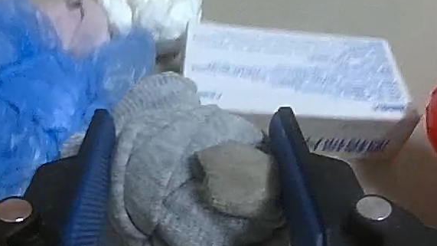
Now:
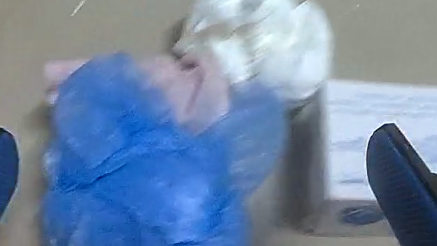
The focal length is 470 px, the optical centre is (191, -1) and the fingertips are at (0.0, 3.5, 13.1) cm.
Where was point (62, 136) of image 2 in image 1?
out of view
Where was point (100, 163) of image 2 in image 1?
out of view
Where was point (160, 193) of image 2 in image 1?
[40, 90]
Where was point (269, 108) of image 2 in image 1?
[141, 43]
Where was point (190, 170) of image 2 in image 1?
[67, 78]
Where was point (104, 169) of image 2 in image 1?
out of view
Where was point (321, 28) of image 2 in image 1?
out of view
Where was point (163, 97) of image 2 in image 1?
[52, 27]
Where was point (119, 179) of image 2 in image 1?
[10, 83]
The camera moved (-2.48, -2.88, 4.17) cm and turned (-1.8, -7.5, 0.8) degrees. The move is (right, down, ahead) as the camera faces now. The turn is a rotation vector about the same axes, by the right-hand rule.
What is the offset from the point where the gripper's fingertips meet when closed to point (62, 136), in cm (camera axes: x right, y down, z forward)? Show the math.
Same point in image 1: out of view, so can't triangulate
Estimated depth: about 14.0 cm
Right of the camera: about -4.1 cm
Down from the camera: about 4.3 cm
From the fingertips = (right, down, depth) - fingertips = (-4.1, 4.3, 14.0) - (0.0, 3.5, 13.1) = (-4.1, 0.8, 0.9) cm
Would closing now pinch that exact spot? maybe
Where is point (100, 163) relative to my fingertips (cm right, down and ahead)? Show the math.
Same point in image 1: out of view, so can't triangulate
Estimated depth: about 14.0 cm
Right of the camera: about -2.9 cm
Down from the camera: about 5.2 cm
From the fingertips = (right, down, depth) - fingertips = (-2.9, 5.2, 14.0) - (0.0, 3.5, 13.1) = (-2.9, 1.7, 0.9) cm
Would closing now pinch that exact spot? no
